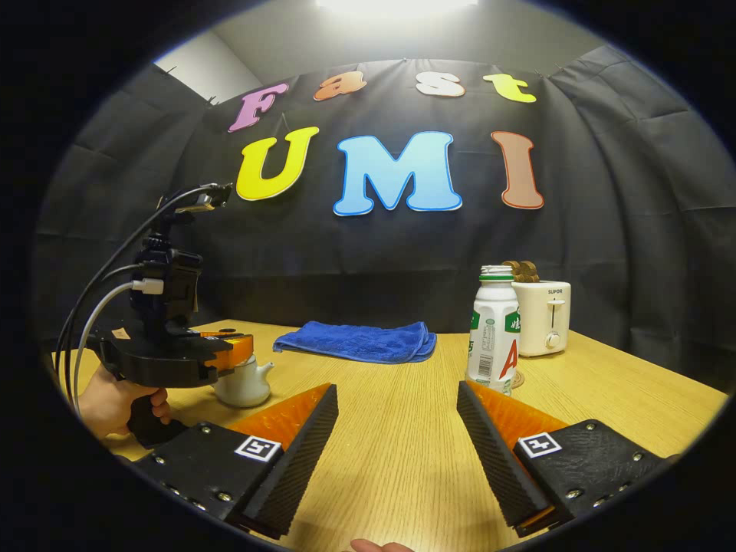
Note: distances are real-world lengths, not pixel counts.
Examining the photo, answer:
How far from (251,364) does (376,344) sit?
272 mm

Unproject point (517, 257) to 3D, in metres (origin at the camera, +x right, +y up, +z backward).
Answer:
(0.401, 0.061, -0.572)

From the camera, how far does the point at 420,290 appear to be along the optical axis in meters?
0.620

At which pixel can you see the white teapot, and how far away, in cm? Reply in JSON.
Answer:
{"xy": [245, 388], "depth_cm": 24.4}

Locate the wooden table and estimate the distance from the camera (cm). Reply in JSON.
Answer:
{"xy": [400, 461], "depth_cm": 15.6}

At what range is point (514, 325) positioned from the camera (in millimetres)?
205

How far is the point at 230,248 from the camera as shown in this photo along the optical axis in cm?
72.8

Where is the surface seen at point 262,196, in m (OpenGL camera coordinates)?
(-0.343, 0.287, -0.697)

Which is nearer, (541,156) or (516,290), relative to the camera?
(516,290)

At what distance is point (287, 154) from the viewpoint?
688 millimetres

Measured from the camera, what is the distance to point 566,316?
13.42 inches

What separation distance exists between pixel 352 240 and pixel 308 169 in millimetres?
297

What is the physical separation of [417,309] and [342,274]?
226 millimetres

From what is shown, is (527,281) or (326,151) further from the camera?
(326,151)

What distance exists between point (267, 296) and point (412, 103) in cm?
85.7

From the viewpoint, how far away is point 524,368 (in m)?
0.324

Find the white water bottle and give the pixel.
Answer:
(492, 333)

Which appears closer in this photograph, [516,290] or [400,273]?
[516,290]

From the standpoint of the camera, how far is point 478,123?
576 millimetres

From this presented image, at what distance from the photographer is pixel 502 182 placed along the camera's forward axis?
56.8cm
